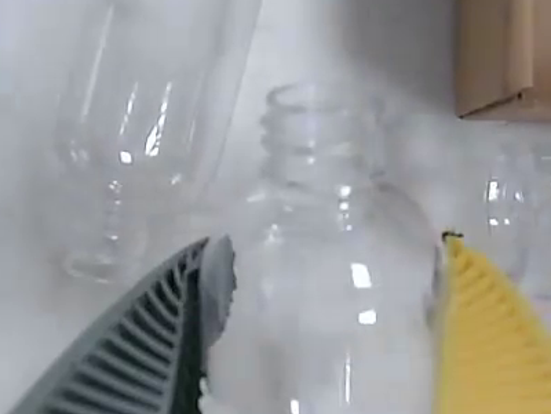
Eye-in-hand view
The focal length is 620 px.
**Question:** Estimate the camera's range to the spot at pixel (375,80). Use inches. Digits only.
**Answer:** 7

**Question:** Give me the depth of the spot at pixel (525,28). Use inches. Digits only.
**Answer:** 5

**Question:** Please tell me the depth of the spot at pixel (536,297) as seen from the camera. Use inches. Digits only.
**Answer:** 7

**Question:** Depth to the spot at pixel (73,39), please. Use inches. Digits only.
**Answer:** 7

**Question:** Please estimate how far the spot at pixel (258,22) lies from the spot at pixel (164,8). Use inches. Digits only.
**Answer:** 1

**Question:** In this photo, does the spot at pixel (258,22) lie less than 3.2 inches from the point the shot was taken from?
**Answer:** no

